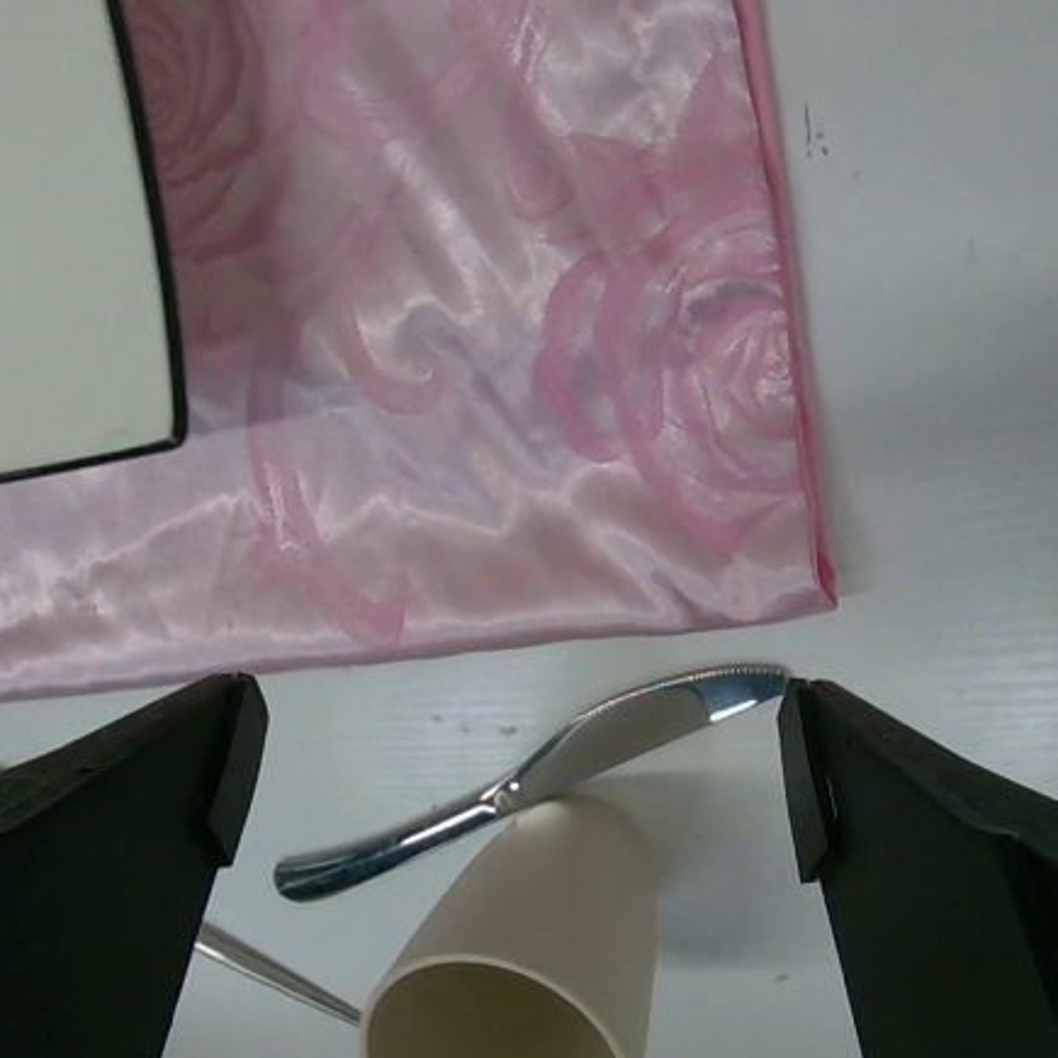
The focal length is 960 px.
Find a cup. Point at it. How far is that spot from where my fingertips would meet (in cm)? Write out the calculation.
Where the fingertips would meet: pixel (516, 699), depth ≈ 14.9 cm
Cup: pixel (502, 1032), depth ≈ 29.9 cm
Forward = object depth - fingertip depth = 29.9 - 14.9 = 15.0 cm
Right of the fingertips ≈ -1.1 cm
Down from the fingertips ≈ 12.4 cm
Total distance = √(forward² + right² + down²) = √(15.0² + (-1.1)² + 12.4²) = 19.5 cm
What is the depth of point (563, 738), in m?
0.335
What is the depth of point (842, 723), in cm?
12.7
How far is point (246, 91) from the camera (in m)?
0.287
